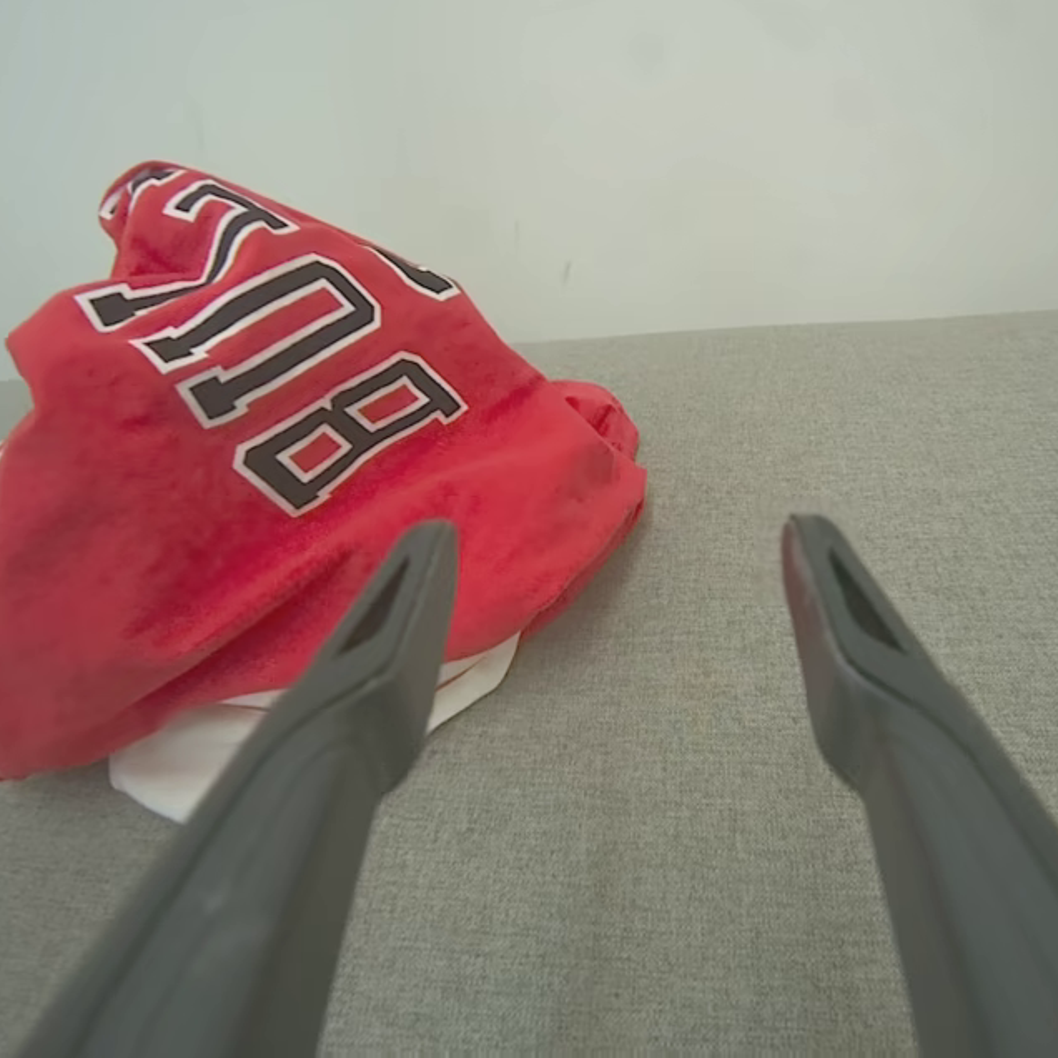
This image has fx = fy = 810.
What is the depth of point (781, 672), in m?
0.23
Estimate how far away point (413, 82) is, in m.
0.57
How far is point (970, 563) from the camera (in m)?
0.26
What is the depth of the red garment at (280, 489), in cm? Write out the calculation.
Real span ≈ 15.9 cm
Opposite edges: (99, 757), (429, 271)
Span in the image = √((429 - 99)² + (757 - 271)²) = 587 px
Distance from the camera = focal length × real span / span in the image = 810 × 15.9 / 587 = 21.9 cm
